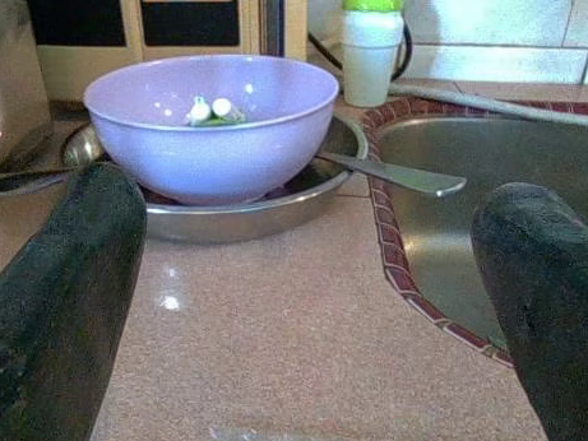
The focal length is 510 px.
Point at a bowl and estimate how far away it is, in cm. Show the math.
Location: (193, 165)
Edges: (96, 130), (327, 130)
Apparent size = 327 - 96 = 231 px
Actual size ≈ 12.3 cm
Distance from the camera = focal length * actual size / apparent size = 510 * 12.3 / 231 = 27.2 cm
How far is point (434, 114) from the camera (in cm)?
47.6
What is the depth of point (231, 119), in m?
0.269
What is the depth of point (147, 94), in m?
0.330
